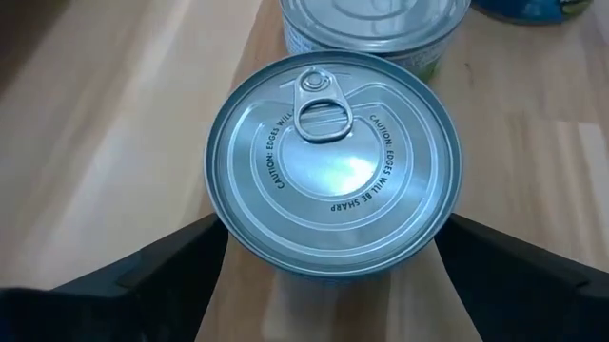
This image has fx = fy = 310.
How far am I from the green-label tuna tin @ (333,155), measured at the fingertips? The separation between the fingertips and the green-label tuna tin @ (333,155) measures 28 mm.
